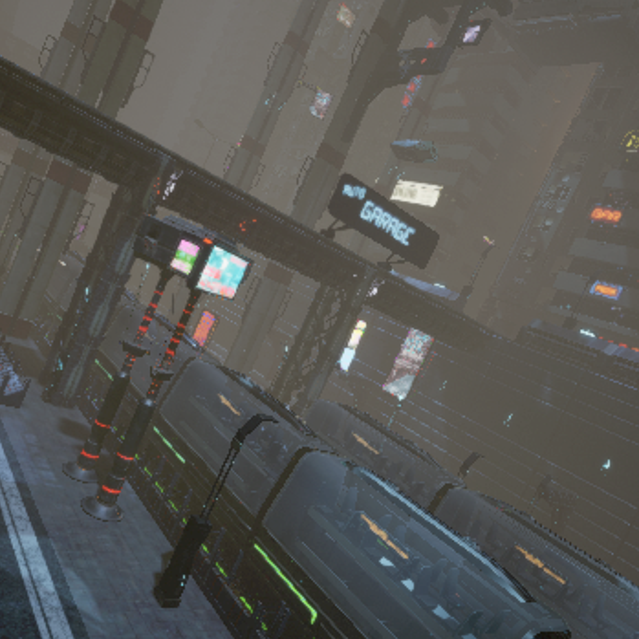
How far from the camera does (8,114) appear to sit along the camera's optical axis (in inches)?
824

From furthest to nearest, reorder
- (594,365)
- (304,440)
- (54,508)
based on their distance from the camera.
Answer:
(594,365), (304,440), (54,508)

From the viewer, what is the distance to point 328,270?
104 feet

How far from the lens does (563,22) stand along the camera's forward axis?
52679 millimetres

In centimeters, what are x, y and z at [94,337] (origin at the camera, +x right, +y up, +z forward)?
(-1006, -86, 2528)

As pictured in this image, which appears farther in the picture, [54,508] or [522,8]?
[522,8]

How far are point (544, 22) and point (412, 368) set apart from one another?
3274 cm

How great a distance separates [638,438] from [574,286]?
729 inches

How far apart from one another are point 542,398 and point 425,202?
33355 millimetres

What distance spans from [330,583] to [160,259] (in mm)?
11474

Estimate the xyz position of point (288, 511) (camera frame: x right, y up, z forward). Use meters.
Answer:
(-1.03, -6.03, 17.95)

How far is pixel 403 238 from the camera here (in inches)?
1220

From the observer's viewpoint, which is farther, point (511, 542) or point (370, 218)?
point (511, 542)

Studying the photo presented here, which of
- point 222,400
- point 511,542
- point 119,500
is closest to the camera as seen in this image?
point 119,500

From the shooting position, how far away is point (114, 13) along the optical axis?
102ft

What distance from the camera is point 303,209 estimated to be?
137 ft

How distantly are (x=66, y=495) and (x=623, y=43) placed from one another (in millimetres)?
52701

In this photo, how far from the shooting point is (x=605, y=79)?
55251 millimetres

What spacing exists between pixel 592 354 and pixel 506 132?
122 ft

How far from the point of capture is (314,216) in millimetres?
42402

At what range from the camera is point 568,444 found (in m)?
36.4

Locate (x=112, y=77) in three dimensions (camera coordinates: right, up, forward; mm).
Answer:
(-11359, 13042, 31763)

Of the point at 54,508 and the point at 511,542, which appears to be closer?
the point at 54,508
